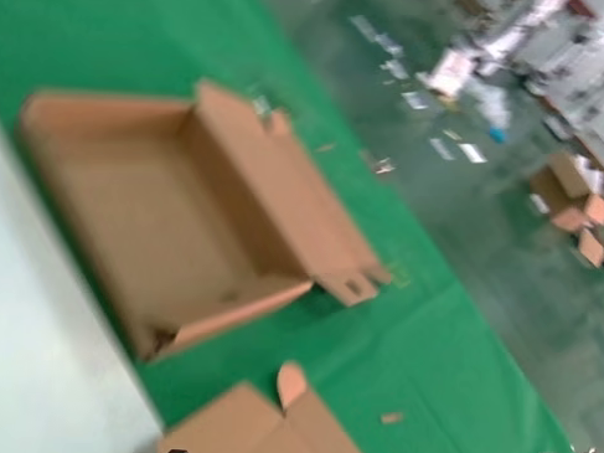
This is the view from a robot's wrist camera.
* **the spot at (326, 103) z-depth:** 0.89 m
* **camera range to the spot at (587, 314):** 3.48 m
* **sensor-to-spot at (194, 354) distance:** 0.42 m
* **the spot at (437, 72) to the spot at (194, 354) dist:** 3.87 m
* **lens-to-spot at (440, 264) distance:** 0.80 m
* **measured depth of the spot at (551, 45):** 6.39 m
